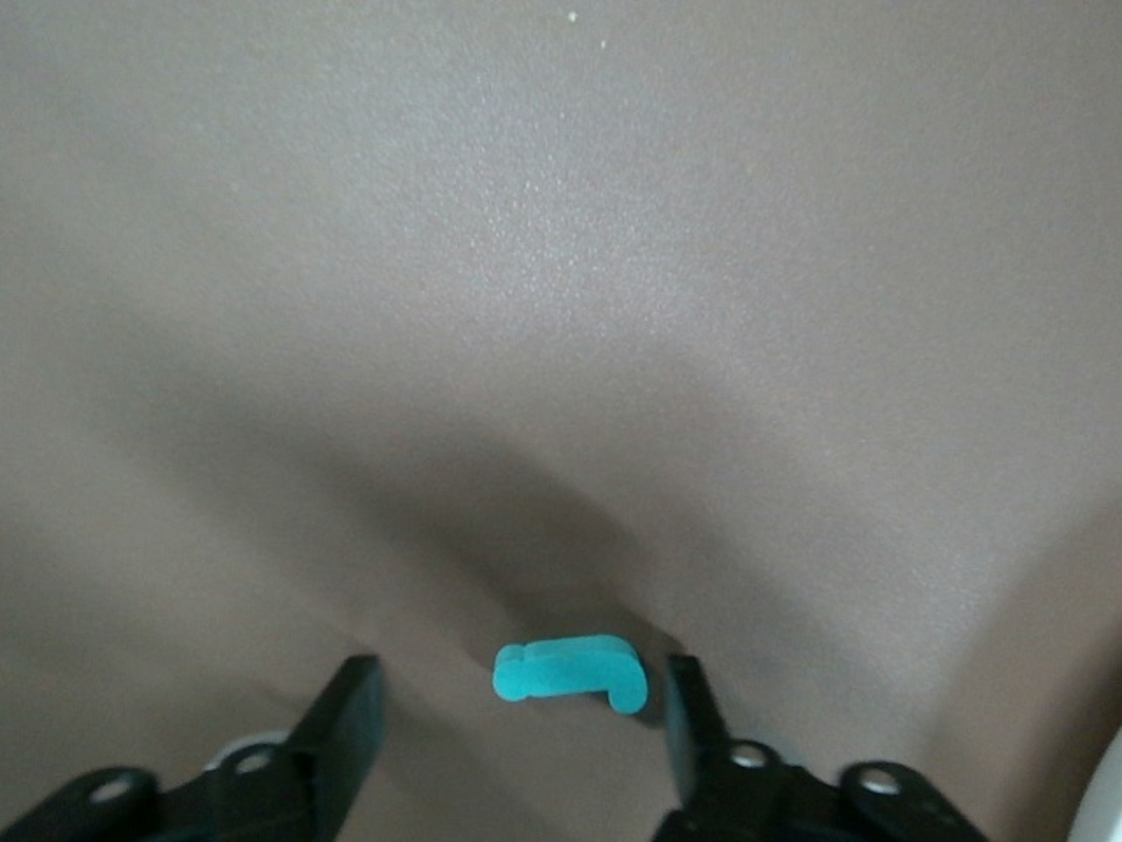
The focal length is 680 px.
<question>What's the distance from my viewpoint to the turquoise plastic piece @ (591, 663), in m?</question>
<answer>0.145</answer>
